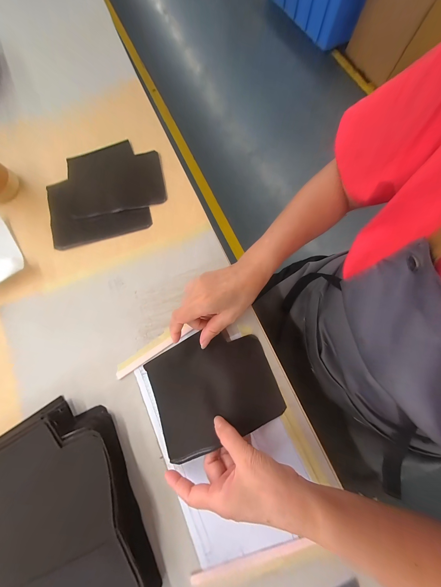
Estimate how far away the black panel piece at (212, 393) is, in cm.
29.9
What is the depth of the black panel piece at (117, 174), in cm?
39.1
